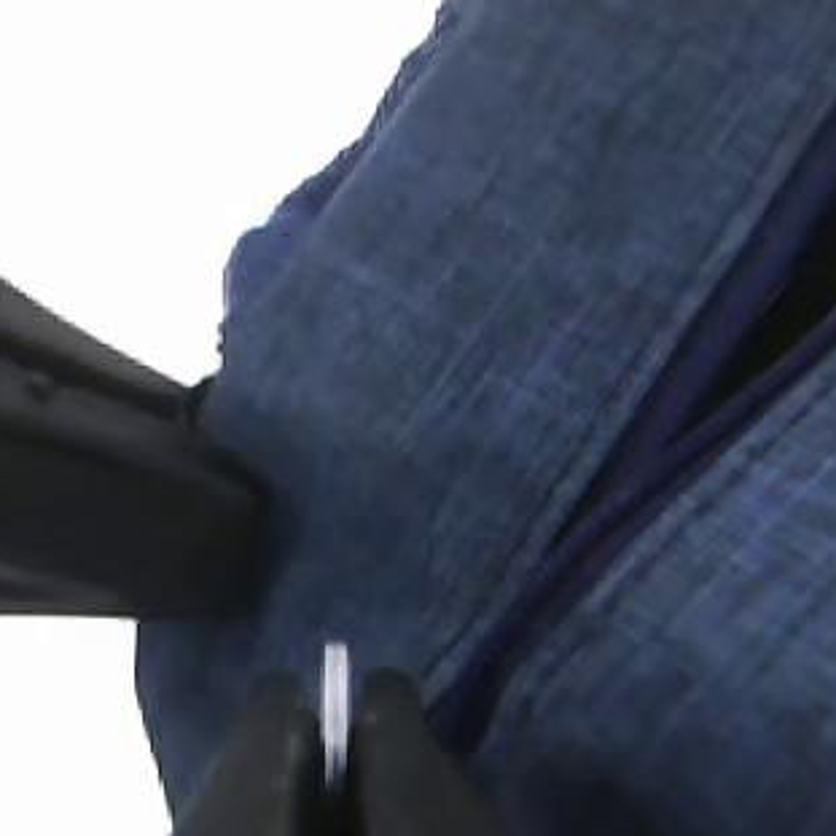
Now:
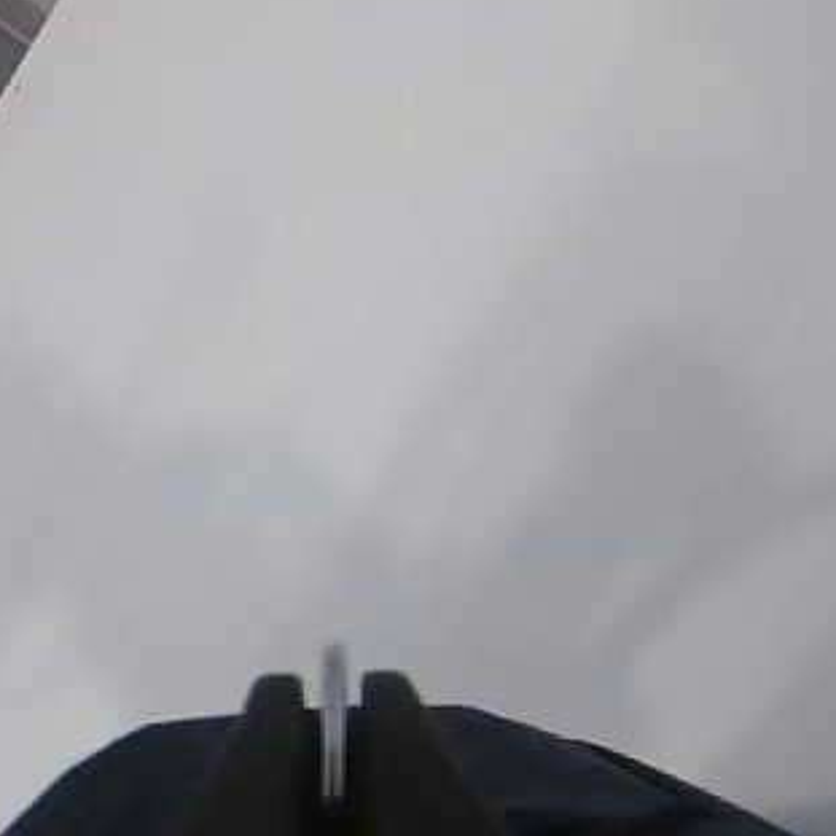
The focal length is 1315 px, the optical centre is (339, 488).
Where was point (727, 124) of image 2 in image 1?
out of view
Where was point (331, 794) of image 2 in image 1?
on the gripper
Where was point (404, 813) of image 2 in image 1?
on the gripper
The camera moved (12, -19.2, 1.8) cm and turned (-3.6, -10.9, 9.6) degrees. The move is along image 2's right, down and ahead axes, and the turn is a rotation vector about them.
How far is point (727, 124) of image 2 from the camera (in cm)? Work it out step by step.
In image 1: out of view, so can't triangulate
Estimated depth: about 37.5 cm
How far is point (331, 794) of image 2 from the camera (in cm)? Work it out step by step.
In image 1: it moves with the camera, so can't triangulate
Estimated depth: about 10.4 cm
